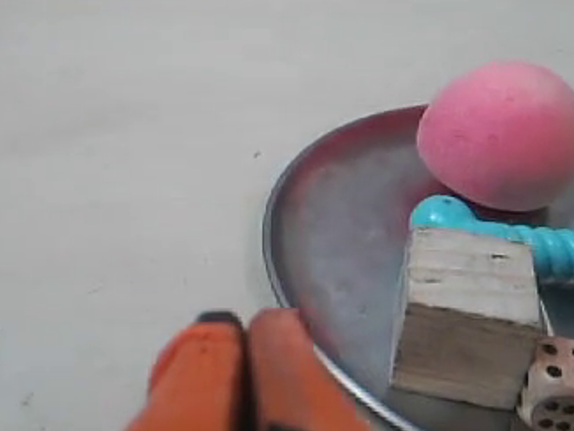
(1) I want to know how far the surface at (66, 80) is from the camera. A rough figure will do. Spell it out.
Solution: five hundred forty-one millimetres
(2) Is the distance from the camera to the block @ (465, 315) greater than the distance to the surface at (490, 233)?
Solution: no
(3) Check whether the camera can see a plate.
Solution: yes
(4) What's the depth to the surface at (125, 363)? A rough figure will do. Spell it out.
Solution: three hundred sixty-four millimetres
